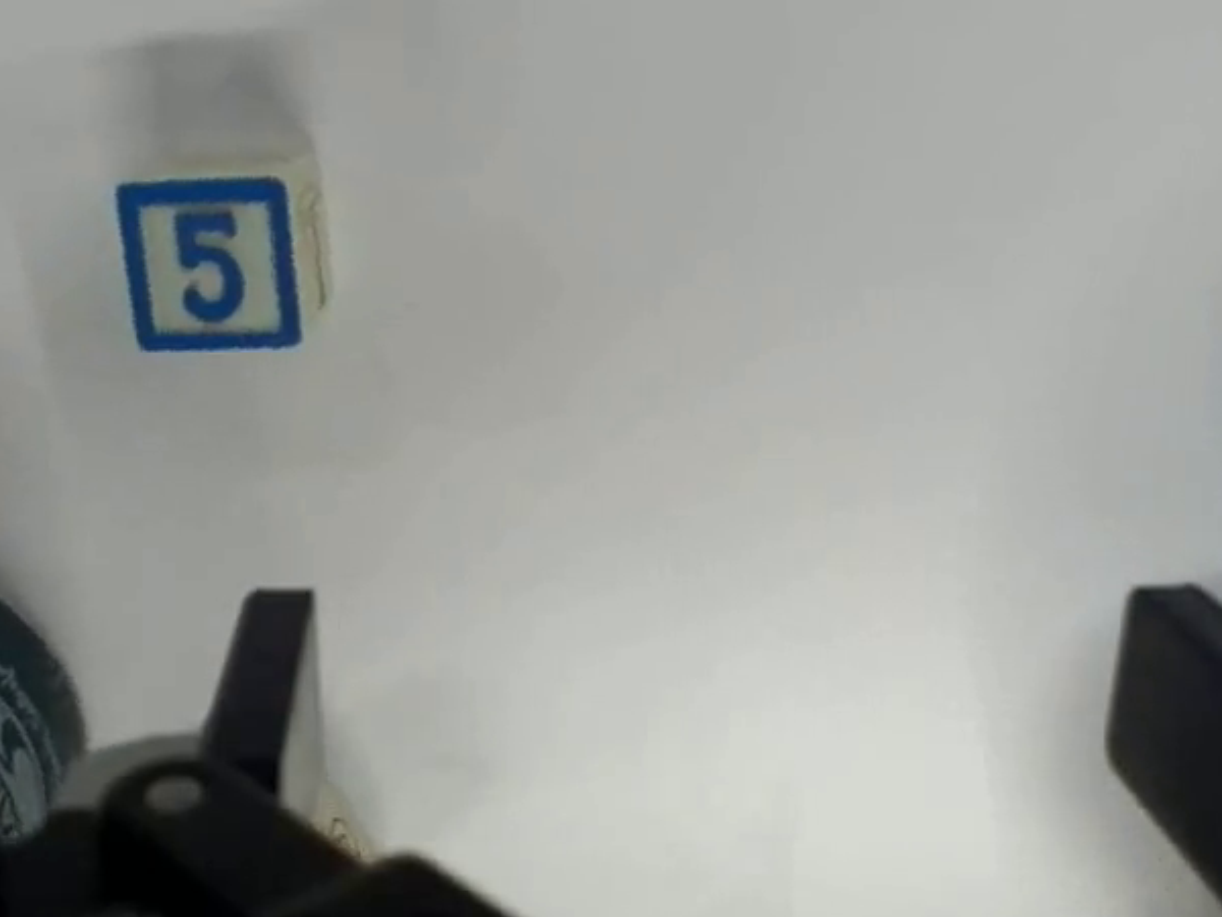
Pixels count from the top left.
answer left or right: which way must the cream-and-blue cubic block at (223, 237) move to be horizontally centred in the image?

Right.

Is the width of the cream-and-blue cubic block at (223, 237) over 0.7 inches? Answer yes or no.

Yes.

